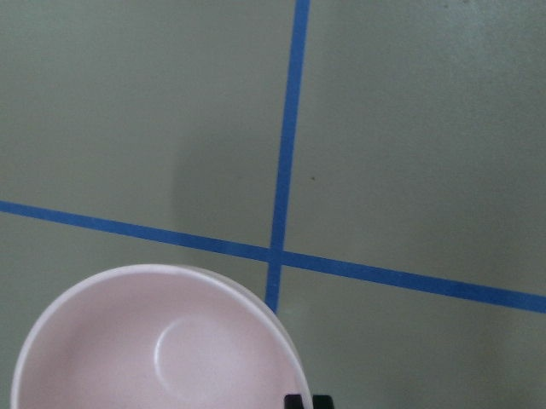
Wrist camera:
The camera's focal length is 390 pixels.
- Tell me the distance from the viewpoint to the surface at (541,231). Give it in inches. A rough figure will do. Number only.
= 9
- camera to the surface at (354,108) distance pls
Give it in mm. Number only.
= 257
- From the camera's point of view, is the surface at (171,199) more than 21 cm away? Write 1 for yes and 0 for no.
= 1
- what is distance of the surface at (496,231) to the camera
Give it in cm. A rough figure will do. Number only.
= 23
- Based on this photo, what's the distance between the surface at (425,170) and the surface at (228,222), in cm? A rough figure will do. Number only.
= 14
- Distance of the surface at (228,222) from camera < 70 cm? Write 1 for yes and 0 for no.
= 1
